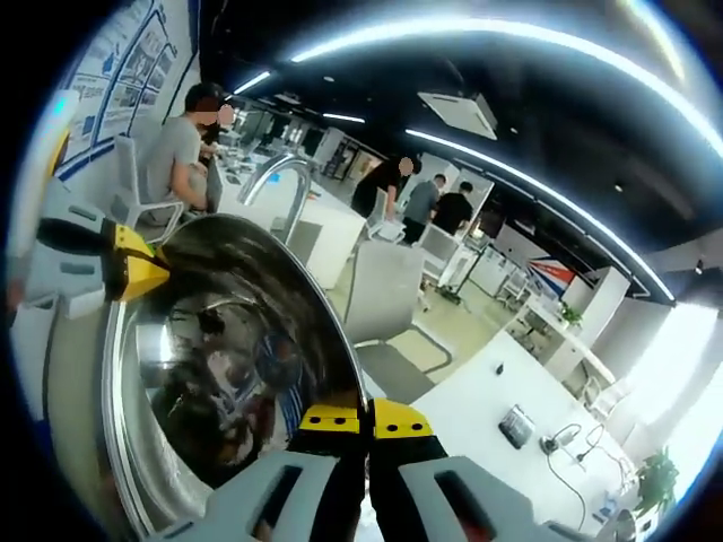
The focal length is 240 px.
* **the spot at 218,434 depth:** 0.11 meters.
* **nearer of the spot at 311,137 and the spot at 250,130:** The spot at 250,130.
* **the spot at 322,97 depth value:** 4.37 meters.
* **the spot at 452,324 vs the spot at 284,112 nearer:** The spot at 452,324.
